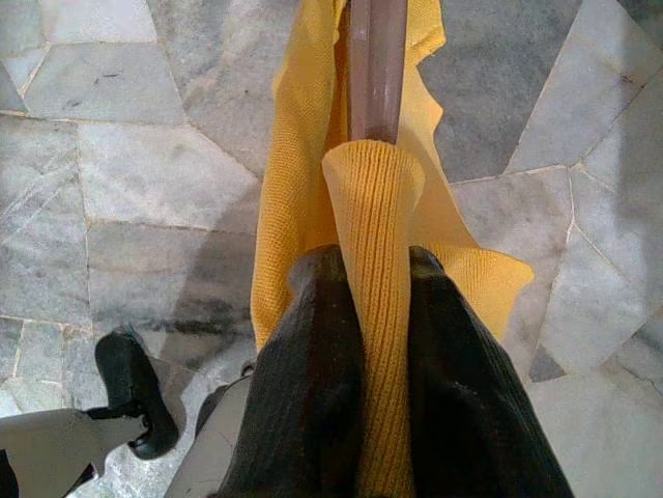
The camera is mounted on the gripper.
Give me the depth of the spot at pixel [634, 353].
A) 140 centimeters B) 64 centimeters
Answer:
B
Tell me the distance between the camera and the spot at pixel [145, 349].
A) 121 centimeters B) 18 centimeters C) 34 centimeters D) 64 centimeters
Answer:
D
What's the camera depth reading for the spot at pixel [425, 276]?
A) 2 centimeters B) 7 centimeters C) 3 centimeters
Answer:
B
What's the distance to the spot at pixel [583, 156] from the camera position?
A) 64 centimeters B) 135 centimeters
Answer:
A
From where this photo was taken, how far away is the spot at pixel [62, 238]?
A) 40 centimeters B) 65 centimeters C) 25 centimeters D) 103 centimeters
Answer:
B
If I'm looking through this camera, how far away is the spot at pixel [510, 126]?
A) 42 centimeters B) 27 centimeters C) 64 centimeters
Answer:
C
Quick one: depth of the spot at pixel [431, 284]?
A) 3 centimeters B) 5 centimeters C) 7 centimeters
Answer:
C
